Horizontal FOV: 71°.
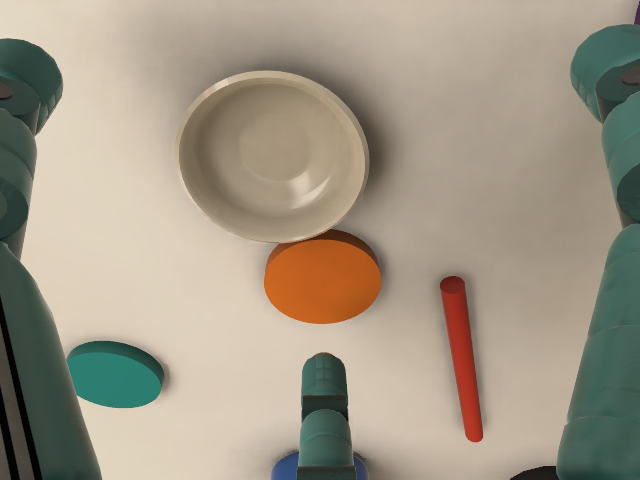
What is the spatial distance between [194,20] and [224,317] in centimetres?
14.6

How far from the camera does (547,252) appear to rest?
0.21 metres

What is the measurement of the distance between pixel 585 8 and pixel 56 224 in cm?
22.3

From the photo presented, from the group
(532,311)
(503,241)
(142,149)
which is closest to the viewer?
(142,149)

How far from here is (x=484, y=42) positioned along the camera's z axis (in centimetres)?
15.2

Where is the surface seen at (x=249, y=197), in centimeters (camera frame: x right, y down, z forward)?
(-2.8, -1.7, 17.9)

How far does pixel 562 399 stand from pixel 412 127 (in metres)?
0.23

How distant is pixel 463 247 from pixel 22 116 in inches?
6.98

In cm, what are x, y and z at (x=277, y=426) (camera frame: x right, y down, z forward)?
(-3.0, 13.0, 30.9)

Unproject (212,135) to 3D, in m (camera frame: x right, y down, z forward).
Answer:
(-0.039, -0.038, 0.162)

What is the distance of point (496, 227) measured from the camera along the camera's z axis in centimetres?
20.2

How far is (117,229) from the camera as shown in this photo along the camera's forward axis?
201mm

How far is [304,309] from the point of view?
223 millimetres

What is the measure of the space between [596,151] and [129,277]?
216mm

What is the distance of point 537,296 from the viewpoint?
0.758ft

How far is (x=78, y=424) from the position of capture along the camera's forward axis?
0.06m

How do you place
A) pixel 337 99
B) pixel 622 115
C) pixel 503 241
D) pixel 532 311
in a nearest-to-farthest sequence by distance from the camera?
pixel 622 115, pixel 337 99, pixel 503 241, pixel 532 311

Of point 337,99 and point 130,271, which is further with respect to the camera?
point 130,271

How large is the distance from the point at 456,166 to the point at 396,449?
23.9cm

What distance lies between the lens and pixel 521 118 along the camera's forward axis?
0.17 m

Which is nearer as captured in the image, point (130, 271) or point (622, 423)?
point (622, 423)

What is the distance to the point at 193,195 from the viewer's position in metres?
0.16

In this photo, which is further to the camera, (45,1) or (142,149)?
(142,149)
